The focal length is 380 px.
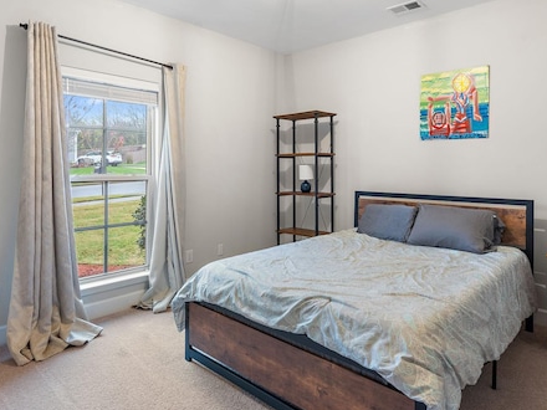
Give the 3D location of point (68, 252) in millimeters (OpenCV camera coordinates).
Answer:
(-1479, 341, 2838)

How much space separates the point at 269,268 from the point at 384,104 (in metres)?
2.32

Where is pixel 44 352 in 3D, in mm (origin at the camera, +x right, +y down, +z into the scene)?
(-1506, 963, 2617)

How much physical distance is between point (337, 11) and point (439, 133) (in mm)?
1438

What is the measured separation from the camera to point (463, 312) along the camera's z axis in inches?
70.1

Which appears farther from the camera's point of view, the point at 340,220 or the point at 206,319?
the point at 340,220

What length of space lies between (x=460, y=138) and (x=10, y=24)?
3.62 meters

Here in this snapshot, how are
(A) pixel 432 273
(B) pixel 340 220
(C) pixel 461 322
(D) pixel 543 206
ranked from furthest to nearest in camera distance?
(B) pixel 340 220, (D) pixel 543 206, (A) pixel 432 273, (C) pixel 461 322

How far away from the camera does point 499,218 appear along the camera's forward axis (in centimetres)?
305

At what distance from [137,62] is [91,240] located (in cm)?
160

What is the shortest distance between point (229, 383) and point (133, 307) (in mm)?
1570

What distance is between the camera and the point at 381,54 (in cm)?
378

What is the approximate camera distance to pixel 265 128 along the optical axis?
450cm

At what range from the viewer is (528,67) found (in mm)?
2947

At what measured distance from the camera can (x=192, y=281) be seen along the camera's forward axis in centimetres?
247

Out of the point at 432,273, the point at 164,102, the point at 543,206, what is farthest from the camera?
the point at 164,102

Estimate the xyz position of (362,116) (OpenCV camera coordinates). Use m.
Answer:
(0.94, -0.94, 3.97)

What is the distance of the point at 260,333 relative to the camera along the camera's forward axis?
2032 mm

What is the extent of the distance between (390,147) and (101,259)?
9.55 feet

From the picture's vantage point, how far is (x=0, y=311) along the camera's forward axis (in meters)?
2.76

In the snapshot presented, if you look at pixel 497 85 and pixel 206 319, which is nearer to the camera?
pixel 206 319

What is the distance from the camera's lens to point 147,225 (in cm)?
360

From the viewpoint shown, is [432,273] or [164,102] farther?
[164,102]
